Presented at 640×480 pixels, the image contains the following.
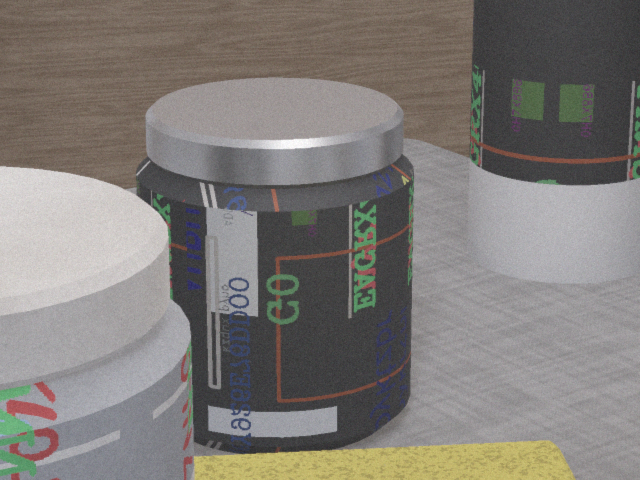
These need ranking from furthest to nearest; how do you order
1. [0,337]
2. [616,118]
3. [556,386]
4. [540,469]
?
[616,118] > [556,386] > [540,469] > [0,337]

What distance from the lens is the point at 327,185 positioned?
20.92 inches

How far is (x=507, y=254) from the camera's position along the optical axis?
27.85 inches

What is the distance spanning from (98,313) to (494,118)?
17.00 inches

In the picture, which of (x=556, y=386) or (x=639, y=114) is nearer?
(x=556, y=386)

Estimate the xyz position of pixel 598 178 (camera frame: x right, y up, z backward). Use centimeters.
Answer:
(10.6, 2.3, -68.9)

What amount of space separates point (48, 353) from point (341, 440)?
0.287m

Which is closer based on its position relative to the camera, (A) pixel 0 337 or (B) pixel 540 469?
(A) pixel 0 337

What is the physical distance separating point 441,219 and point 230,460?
304mm

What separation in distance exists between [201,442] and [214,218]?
0.250 feet

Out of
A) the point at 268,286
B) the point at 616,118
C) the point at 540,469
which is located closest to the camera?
the point at 540,469

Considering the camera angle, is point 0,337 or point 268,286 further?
point 268,286

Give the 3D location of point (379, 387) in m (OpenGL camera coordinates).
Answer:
(0.018, -0.046, -0.559)

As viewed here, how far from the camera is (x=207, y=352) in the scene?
0.544 meters

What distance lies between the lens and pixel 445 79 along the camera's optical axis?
10.480ft

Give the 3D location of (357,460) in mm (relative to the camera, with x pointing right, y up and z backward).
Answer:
(10, -60, -491)

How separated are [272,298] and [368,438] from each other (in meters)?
0.065

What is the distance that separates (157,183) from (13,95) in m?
2.540

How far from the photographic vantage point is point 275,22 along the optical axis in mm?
3092

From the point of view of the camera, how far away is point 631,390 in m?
0.604

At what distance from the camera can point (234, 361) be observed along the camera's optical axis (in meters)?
0.542

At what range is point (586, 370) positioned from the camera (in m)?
0.620

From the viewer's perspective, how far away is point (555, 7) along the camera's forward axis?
0.668 metres
